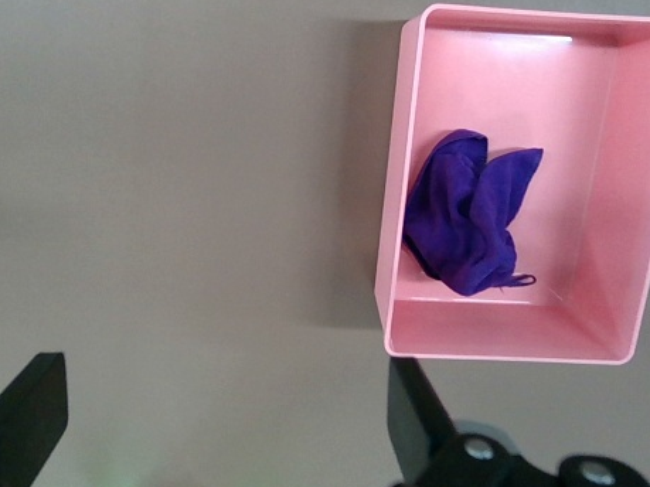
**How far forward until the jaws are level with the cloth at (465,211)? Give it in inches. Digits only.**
14.7

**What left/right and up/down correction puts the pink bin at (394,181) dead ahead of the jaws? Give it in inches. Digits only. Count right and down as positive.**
+5.3, -0.2

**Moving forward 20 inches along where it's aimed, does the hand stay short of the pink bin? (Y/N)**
N

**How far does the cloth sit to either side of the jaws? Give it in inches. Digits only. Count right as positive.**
+8.2

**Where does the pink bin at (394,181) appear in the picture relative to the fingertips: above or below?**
above

